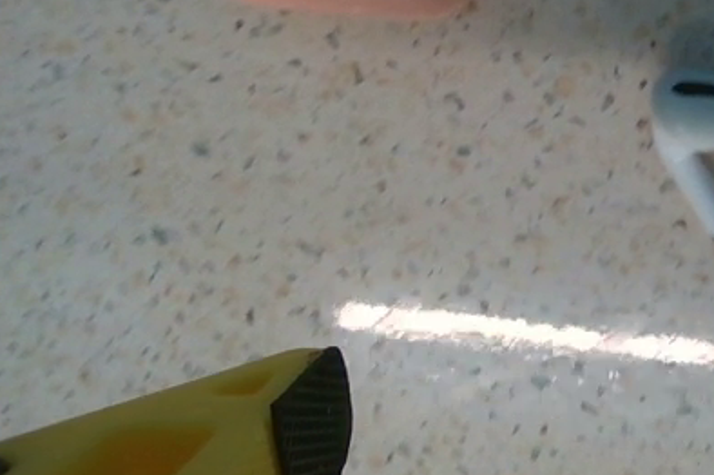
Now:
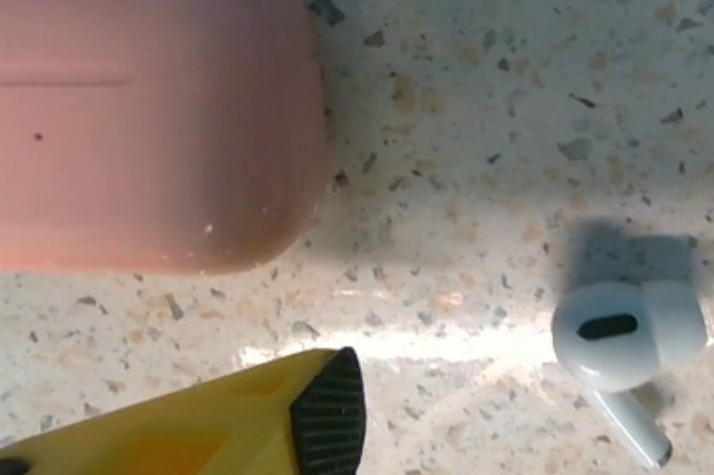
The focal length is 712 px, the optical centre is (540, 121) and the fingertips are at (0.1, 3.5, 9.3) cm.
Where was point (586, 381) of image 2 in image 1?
[672, 153]
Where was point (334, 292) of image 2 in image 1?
[480, 71]
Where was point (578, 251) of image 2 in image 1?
[679, 49]
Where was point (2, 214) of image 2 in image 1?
out of view
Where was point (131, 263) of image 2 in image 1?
out of view
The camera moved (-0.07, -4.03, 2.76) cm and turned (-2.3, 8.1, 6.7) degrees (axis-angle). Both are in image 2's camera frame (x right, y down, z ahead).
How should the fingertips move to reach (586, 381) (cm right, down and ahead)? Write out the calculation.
In image 1: (672, 153)
Lens distortion: small
Corrected for the turn = (672, 153) rotated by (2.3, -8.1, -6.7) degrees = (571, 115)
Shift in y = 115 - 381 = -266 px
Pixels from centre = 115 - 121 = -6 px
Depth = (focal length * move down - pixels from centre * move ahead) / shift = (712 * (-4.03) - (-6) * 2.76) / (-266) = (-2869.36 - (-16.56)) / (-266) = -2852.8 / (-266) = 10.7 cm
Right of the camera = (x - centre x) * depth / focal length = (586 - 540) * 10.7 / 712 = 0.7 cm
Down from the camera = (y - centre y) * depth / focal length = (381 - 121) * 10.7 / 712 = 3.9 cm
Offset = (right, down, depth) - fingertips = (0.7, 3.9, 10.7) - (0.1, 3.5, 9.3) = (0.6, 0.4, 1.4) cm
Between the fingers? maybe
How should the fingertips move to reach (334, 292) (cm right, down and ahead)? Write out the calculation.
In image 1: (480, 71)
Lens distortion: small
Corrected for the turn = (480, 71) rotated by (2.3, -8.1, -6.7) degrees = (369, 54)
Shift in y = 54 - 292 = -238 px
Pixels from centre = 54 - 121 = -67 px
Depth = (focal length * move down - pixels from centre * move ahead) / shift = (712 * (-4.03) - (-67) * 2.76) / (-238) = (-2869.36 - (-184.92)) / (-238) = -2684.44 / (-238) = 11.3 cm
Right of the camera = (x - centre x) * depth / focal length = (334 - 540) * 11.3 / 712 = -3.3 cm
Down from the camera = (y - centre y) * depth / focal length = (292 - 121) * 11.3 / 712 = 2.7 cm
Offset = (right, down, depth) - fingertips = (-3.3, 2.7, 11.3) - (0.1, 3.5, 9.3) = (-3.4, -0.8, 2.0) cm
Between the fingers? no
